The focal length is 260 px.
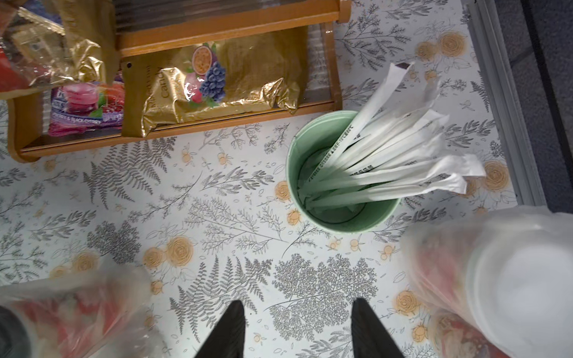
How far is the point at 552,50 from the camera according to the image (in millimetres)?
340

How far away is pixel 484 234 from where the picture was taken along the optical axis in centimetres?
19.9

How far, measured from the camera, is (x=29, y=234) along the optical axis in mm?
416

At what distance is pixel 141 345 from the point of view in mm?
373

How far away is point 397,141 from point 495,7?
0.414 metres

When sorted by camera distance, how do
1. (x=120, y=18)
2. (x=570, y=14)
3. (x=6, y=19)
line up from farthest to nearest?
(x=570, y=14)
(x=120, y=18)
(x=6, y=19)

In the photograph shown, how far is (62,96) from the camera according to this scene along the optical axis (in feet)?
1.278

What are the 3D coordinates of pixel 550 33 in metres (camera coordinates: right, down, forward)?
(0.368, -0.189, 0.338)

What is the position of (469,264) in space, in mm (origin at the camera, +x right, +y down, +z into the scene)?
(145, 63, 203)

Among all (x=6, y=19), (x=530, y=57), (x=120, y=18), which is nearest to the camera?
(x=6, y=19)

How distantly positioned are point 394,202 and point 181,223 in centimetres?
30.7

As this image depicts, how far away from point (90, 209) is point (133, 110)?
0.164 m

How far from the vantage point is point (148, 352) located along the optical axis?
0.368 m

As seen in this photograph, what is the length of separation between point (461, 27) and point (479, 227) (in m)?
0.330

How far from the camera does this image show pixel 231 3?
253 millimetres

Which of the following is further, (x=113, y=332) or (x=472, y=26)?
(x=472, y=26)

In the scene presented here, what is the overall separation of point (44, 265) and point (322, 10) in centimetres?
51.2

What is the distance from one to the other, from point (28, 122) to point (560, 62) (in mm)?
778

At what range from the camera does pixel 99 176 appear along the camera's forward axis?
41.5cm

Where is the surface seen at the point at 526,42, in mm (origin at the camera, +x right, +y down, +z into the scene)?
(371, -197, 379)

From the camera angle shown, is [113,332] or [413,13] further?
[413,13]

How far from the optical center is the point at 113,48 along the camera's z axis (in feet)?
0.787
